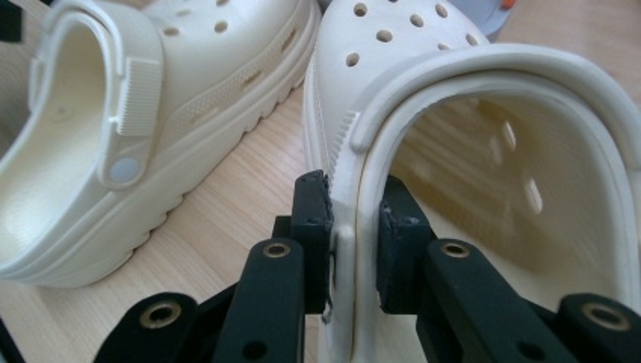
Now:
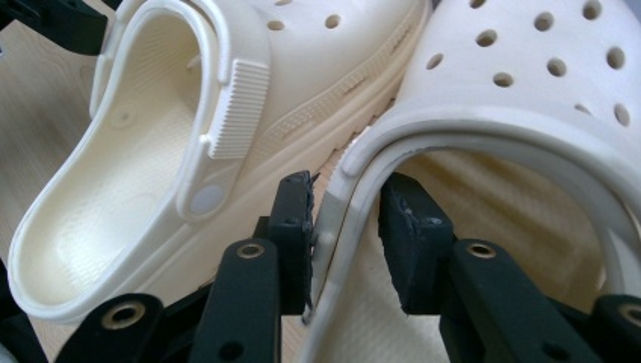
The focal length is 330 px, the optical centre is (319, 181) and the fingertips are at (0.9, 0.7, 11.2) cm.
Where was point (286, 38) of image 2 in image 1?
[179, 41]
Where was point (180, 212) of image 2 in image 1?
[101, 180]
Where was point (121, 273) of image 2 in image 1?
[56, 231]
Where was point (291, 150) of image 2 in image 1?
[202, 131]
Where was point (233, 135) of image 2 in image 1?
[136, 116]
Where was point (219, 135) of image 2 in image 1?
[124, 116]
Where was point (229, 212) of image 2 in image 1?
[149, 183]
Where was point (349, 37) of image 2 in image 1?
[237, 38]
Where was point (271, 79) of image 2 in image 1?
[165, 73]
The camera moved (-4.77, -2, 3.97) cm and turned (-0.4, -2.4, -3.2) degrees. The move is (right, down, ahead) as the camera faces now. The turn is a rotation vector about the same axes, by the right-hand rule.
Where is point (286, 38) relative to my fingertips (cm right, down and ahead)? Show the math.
In image 1: (179, 41)
Lens distortion: small
Corrected for the turn = (179, 41) rotated by (0.4, 2.4, 3.2) degrees = (203, 33)
Parallax in x = 203 - 286 = -83 px
Pixels from centre = 203 - 319 = -116 px
Depth = (focal length * move right - pixels from centre * move ahead) / parallax = (330 * (-4.77) - (-116) * 3.97) / (-83) = (-1574.1 - (-460.52)) / (-83) = -1113.58 / (-83) = 13.4 cm
Right of the camera = (x - centre x) * depth / focal length = (286 - 319) * 13.4 / 330 = -1.3 cm
Down from the camera = (y - centre y) * depth / focal length = (38 - 181) * 13.4 / 330 = -5.8 cm
Offset = (right, down, depth) - fingertips = (-1.3, -5.8, 13.4) - (0.9, 0.7, 11.2) = (-2.2, -6.5, 2.2) cm
Between the fingers? no
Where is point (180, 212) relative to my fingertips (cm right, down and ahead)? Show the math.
In image 1: (101, 180)
Lens distortion: small
Corrected for the turn = (101, 180) rotated by (0.4, 2.4, 3.2) degrees = (121, 166)
Parallax in x = 121 - 180 = -59 px
Pixels from centre = 121 - 319 = -198 px
Depth = (focal length * move right - pixels from centre * move ahead) / parallax = (330 * (-4.77) - (-198) * 3.97) / (-59) = (-1574.1 - (-786.06)) / (-59) = -788.04 / (-59) = 13.4 cm
Right of the camera = (x - centre x) * depth / focal length = (180 - 319) * 13.4 / 330 = -5.6 cm
Down from the camera = (y - centre y) * depth / focal length = (212 - 181) * 13.4 / 330 = 1.3 cm
Offset = (right, down, depth) - fingertips = (-5.6, 1.3, 13.4) - (0.9, 0.7, 11.2) = (-6.5, 0.6, 2.2) cm
Between the fingers? no
